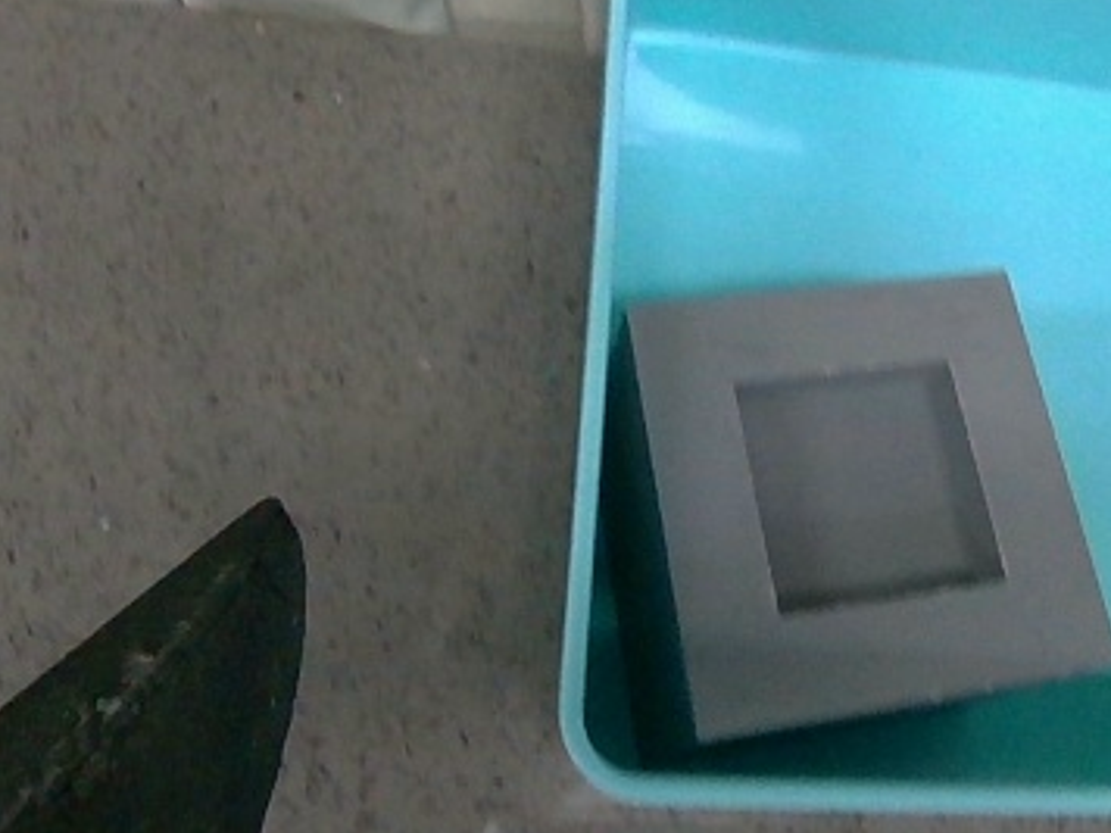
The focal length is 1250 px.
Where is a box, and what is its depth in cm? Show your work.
Position in the image: (856, 541)
Endpoints: (803, 291), (881, 708)
Span in pixels = sqrt((881 - 803)^2 + (708 - 291)^2) = 424 px
Actual span ≈ 8.9 cm
Distance from the camera = focal length * actual span / span in pixels = 1250 * 8.9 / 424 = 26.2 cm
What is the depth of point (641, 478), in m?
0.259
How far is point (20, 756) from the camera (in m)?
0.070
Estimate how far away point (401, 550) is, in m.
0.318
